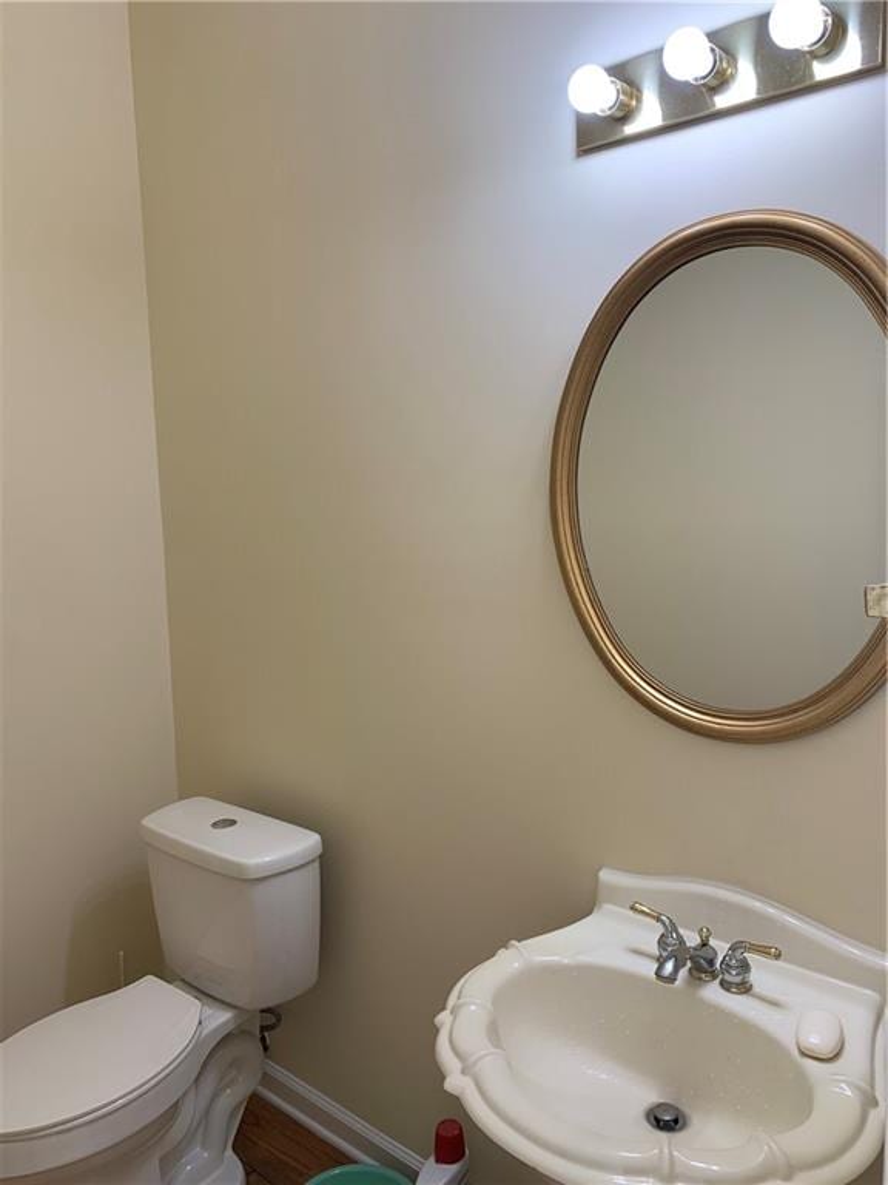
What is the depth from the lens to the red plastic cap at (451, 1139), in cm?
170.4
